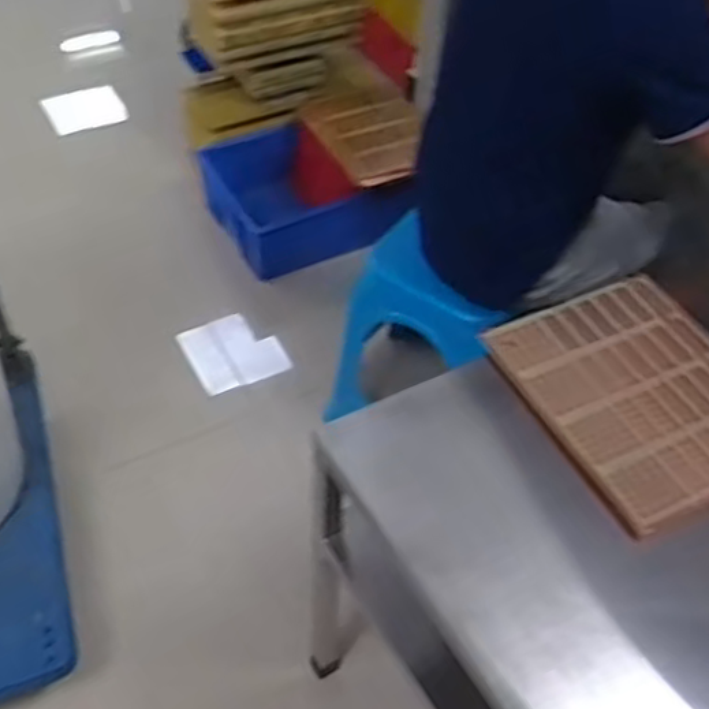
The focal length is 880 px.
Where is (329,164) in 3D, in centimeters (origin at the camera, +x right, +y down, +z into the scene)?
(-5.8, -46.0, 216.8)

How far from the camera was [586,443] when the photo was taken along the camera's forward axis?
1.029m

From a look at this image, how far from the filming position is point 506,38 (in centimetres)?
132.5

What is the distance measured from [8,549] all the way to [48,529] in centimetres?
6.7

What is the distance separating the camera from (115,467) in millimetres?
2352

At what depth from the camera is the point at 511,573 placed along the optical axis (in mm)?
898

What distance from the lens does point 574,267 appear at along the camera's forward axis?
147.9 centimetres

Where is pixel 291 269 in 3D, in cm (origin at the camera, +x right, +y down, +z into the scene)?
(-15.3, -20.6, 217.8)

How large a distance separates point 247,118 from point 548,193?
45.92 inches

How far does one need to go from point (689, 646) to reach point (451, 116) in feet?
3.061

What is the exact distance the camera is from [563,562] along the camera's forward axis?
90.8 centimetres

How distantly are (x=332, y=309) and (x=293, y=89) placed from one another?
624 mm

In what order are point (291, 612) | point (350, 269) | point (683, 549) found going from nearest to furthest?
1. point (683, 549)
2. point (291, 612)
3. point (350, 269)

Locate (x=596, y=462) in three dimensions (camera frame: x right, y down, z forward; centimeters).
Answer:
(28.2, 12.6, 101.2)

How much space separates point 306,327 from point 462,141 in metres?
0.808

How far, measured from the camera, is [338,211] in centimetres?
212.4

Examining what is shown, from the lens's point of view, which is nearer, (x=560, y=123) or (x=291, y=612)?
(x=560, y=123)

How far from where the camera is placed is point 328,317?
2140 millimetres

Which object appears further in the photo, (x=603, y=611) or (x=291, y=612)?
(x=291, y=612)

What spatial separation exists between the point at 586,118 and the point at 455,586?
30.32 inches

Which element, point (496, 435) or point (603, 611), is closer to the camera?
point (603, 611)

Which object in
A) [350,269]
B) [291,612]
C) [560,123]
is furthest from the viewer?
[350,269]

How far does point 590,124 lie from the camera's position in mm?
1318
